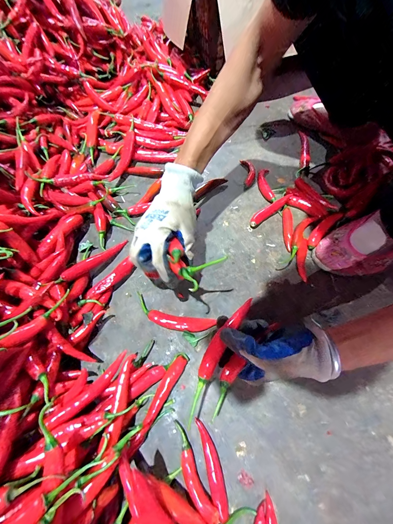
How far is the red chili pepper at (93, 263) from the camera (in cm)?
40.0
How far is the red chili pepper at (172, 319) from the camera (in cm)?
37.2
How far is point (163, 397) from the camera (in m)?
0.314
